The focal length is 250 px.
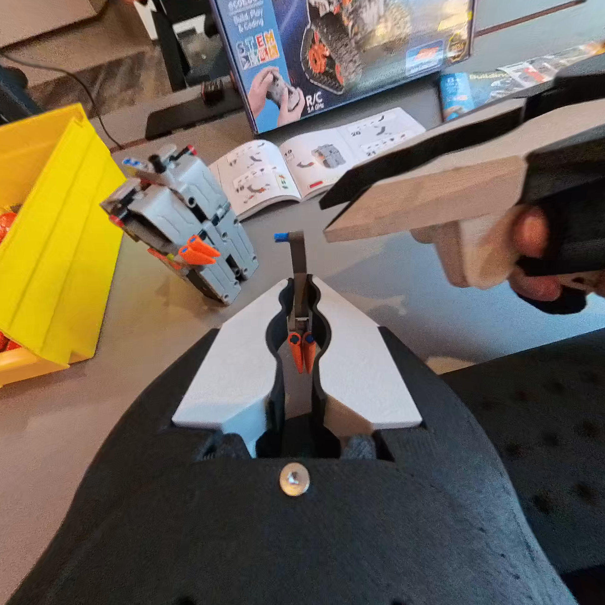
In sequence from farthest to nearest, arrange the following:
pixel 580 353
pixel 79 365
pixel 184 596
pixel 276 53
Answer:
pixel 276 53
pixel 79 365
pixel 580 353
pixel 184 596

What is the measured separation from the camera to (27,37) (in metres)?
3.85

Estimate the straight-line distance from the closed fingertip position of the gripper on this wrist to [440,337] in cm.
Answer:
12.5

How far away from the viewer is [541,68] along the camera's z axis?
34.6 centimetres

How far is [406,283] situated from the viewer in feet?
0.74

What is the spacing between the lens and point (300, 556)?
41mm

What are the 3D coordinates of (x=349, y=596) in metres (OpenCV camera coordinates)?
(0.007, 0.043, 0.038)

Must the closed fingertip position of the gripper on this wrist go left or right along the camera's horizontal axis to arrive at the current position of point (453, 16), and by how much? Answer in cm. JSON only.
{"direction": "right", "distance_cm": 19.4}

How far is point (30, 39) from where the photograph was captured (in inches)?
153.13

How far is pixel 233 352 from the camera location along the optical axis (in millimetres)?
85

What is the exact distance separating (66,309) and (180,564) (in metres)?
0.26

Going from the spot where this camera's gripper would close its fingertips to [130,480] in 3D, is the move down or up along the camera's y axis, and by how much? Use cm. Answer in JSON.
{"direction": "down", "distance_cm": 5.2}

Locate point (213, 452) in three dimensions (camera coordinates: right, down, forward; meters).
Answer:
(-0.021, 0.036, 0.060)

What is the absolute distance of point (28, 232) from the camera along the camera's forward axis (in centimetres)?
20.0

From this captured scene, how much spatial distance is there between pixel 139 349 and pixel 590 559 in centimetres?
31.8

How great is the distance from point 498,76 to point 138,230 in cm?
50.1

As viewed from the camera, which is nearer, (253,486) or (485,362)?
(253,486)

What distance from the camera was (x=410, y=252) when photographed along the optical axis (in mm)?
241

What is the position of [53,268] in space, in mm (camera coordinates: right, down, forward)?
(-212, -29, 216)

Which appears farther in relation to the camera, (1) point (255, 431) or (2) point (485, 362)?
(2) point (485, 362)

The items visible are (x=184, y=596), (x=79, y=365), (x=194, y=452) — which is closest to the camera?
(x=184, y=596)

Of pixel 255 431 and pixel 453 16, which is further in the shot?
pixel 453 16

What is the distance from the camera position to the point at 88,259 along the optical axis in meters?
0.26

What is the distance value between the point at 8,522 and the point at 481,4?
0.96m

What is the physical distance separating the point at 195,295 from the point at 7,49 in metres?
6.95

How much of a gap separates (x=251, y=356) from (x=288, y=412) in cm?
12.3

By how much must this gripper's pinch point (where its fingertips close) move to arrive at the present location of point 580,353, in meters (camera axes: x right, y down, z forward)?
(0.177, 0.047, 0.008)
